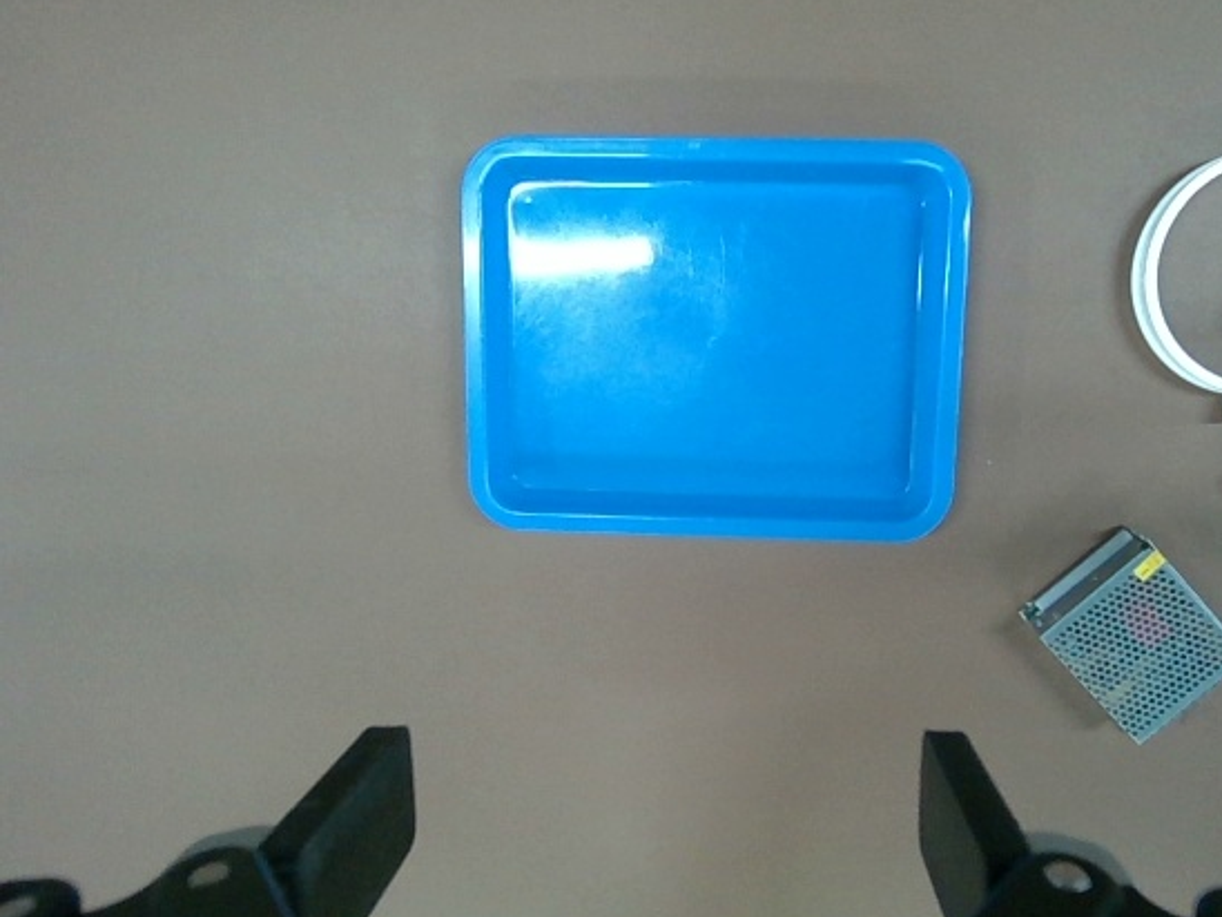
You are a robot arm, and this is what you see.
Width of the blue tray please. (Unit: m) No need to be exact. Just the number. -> 0.33
